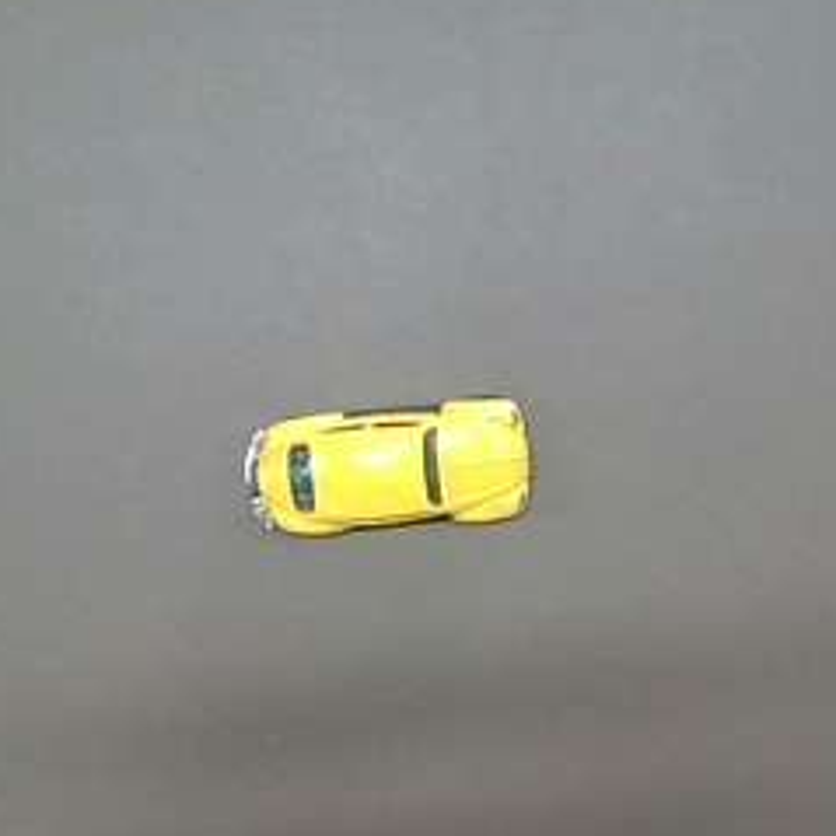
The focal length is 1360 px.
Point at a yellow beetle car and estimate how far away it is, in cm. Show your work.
Pixel: (383, 466)
Edges: (246, 477), (528, 457)
Span in pixels = sqrt((528 - 246)**2 + (477 - 457)**2) = 283 px
Real span ~ 11.0 cm
Depth = focal length * real span / span in pixels = 1360 * 11.0 / 283 = 52.9 cm
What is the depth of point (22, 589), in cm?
55.0
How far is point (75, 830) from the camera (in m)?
0.561
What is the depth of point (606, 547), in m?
0.548
